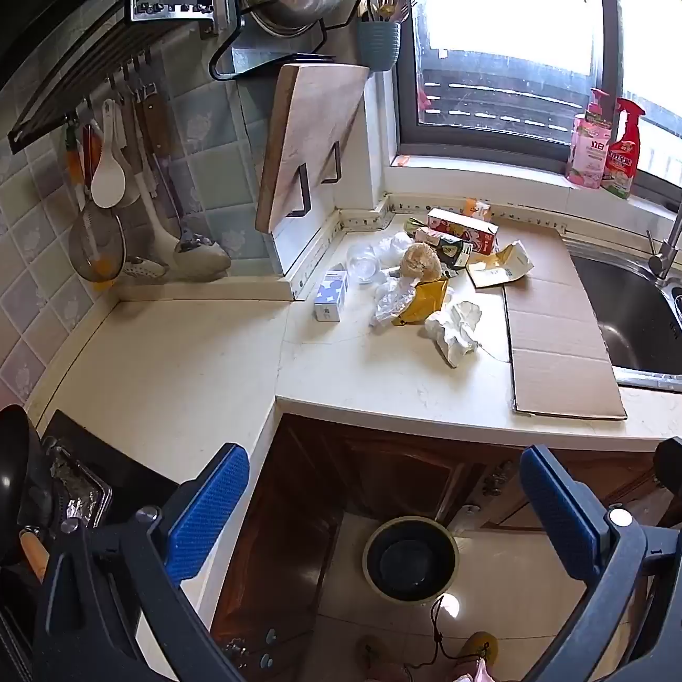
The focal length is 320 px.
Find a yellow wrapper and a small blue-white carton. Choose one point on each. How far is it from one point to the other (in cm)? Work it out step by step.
Yellow wrapper: at (424, 301), depth ≈ 42.9 cm
Small blue-white carton: at (331, 296), depth ≈ 46.1 cm
Difference in the image plane ≈ 13.1 cm
Depth difference = 46.1 − 42.9 = 3.2 cm
Straight-line distance = √(difference in the image plane² + depth difference²) = √(13.1² + 3.2²) = 13.5 cm
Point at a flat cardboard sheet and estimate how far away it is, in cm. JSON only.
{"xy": [560, 336], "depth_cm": 42.2}
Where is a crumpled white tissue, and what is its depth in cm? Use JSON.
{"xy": [455, 328], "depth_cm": 42.3}
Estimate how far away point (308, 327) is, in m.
0.472
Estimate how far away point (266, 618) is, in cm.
40.1
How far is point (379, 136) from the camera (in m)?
0.583
